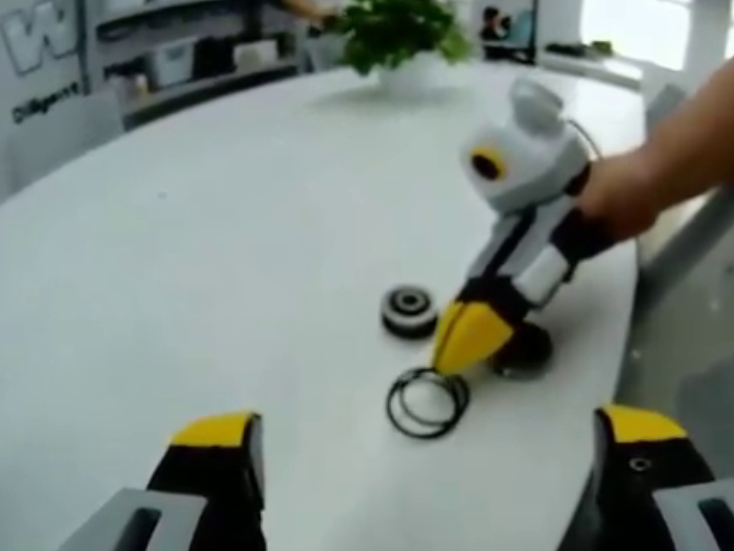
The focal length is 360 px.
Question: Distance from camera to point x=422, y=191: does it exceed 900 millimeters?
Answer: no

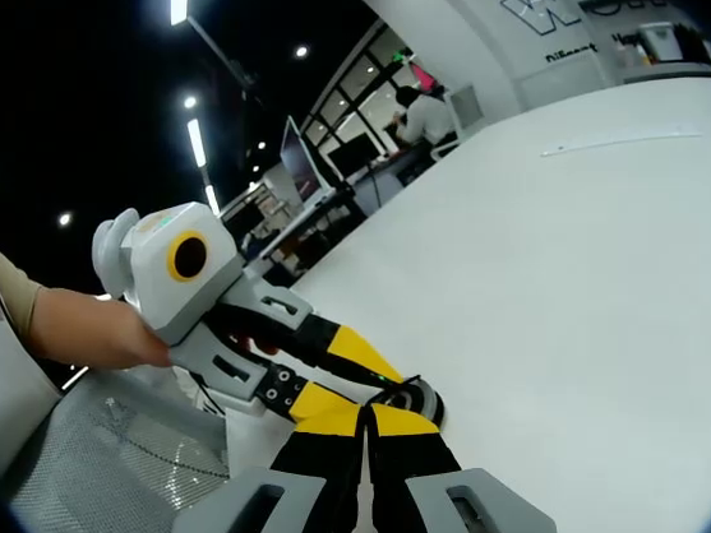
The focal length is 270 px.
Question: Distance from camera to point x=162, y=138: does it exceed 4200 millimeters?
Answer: no

